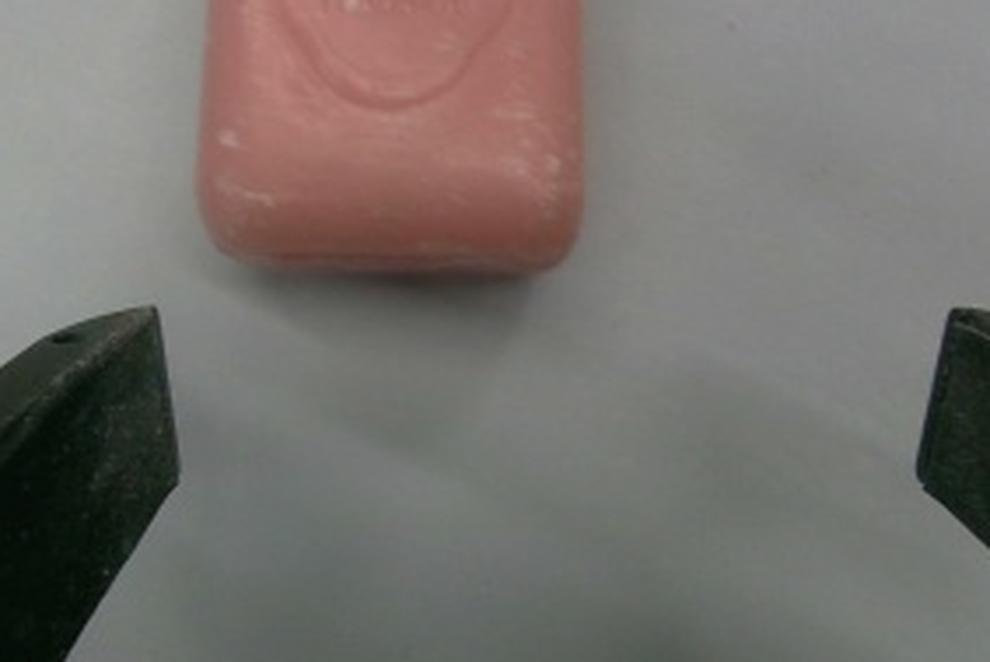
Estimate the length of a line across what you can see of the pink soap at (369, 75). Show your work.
Real span ≈ 4.9 cm
Opposite edges: (204, 75), (582, 75)
Apparent span = 582 - 204 = 378 px
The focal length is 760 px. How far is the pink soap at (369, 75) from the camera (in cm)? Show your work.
Depth = focal length · real span / apparent span = 760 · 4.9 / 378 = 9.9 cm
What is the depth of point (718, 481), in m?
0.12
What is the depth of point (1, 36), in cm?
12.4
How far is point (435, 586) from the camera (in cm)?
11.3
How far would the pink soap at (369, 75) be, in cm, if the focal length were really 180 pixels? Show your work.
Depth = focal length · real span / apparent span = 180 · 4.9 / 378 = 2.3 cm
